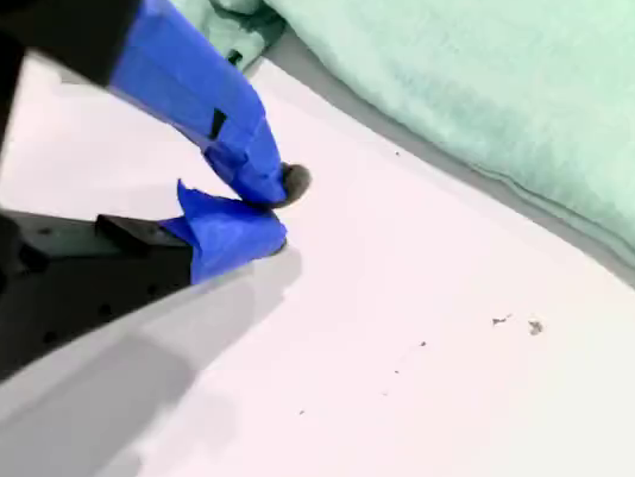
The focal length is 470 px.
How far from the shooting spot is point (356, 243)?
137mm

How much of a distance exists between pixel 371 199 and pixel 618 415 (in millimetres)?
82

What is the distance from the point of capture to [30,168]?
0.174 m

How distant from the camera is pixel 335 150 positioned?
15.5cm

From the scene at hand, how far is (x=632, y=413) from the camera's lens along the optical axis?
0.103 meters

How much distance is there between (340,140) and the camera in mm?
157

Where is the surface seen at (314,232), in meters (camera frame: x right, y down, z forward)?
(-0.001, -0.002, 0.142)

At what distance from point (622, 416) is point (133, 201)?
0.495 feet

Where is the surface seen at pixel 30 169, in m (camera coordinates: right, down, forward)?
(-0.108, -0.026, 0.174)

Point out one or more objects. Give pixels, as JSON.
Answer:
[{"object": "shirt", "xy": [514, 77]}]

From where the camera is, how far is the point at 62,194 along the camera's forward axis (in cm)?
16.5

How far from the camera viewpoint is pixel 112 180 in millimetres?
165

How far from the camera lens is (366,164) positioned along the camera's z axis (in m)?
0.151
